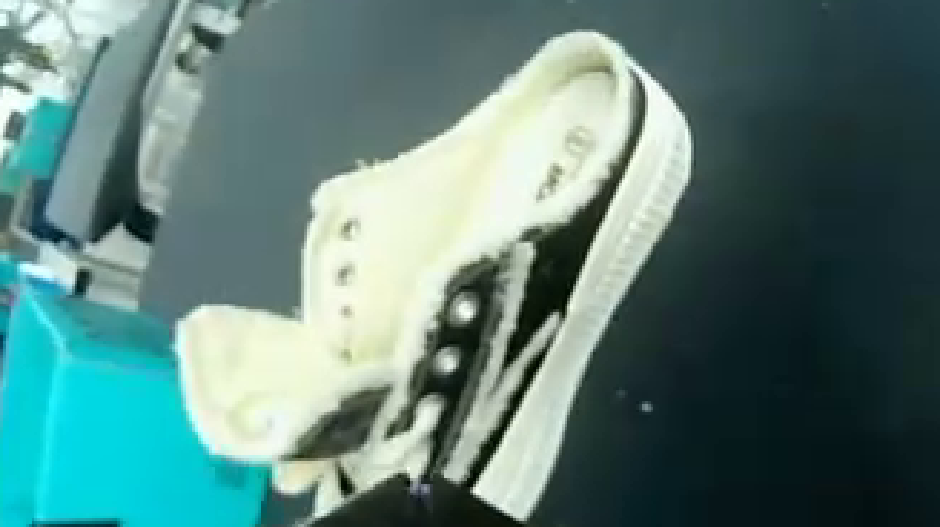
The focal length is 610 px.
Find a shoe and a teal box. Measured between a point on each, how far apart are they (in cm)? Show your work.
Shoe: at (471, 262), depth ≈ 17.7 cm
Teal box: at (121, 522), depth ≈ 31.9 cm
Difference in the image plane ≈ 25.4 cm
Depth difference = 31.9 - 17.7 = 14.2 cm
Distance = √(difference in the image plane² + depth difference²) = √(25.4² + 14.2²) = 29.1 cm
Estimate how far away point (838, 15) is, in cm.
18.9
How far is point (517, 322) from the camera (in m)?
0.193
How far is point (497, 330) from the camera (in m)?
0.189
